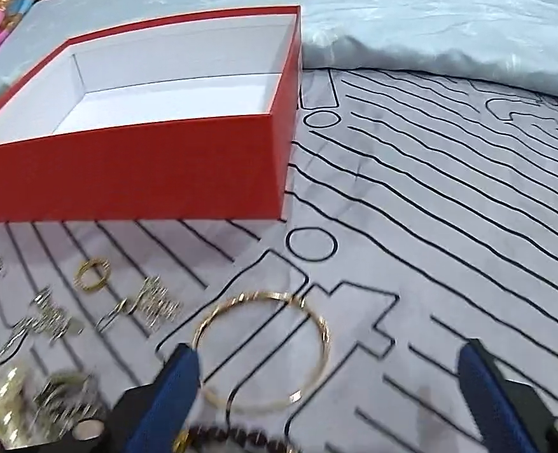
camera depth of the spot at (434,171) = 9.1 in
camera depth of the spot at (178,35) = 12.3 in
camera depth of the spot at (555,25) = 15.4 in
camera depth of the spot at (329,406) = 5.7 in
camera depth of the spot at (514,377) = 5.5 in
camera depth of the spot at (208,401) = 6.0 in
